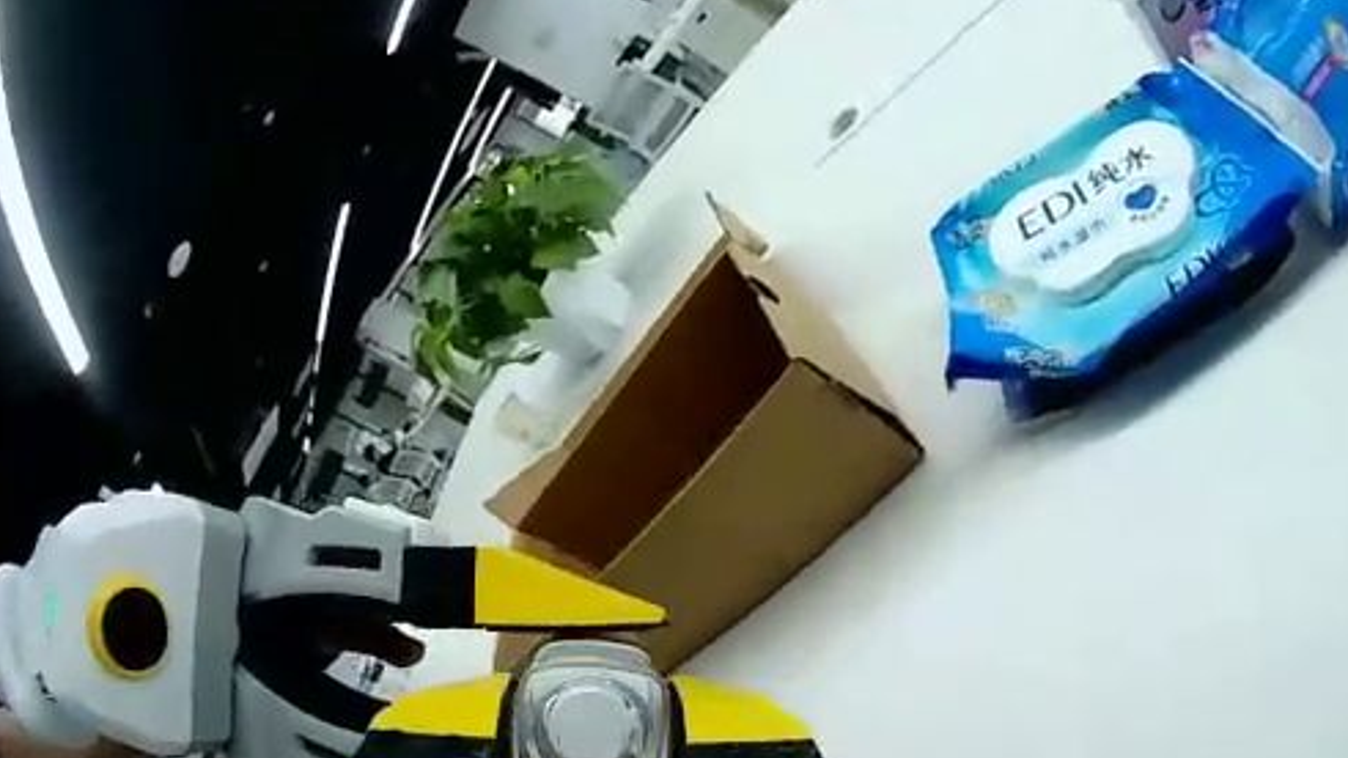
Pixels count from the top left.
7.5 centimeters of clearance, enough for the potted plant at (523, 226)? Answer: No.
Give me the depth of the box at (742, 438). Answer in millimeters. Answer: 236 millimeters.
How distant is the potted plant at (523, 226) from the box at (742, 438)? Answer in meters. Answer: 0.575 meters.
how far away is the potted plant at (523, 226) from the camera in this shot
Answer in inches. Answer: 28.8 inches.
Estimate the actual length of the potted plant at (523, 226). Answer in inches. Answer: 14.5 inches.
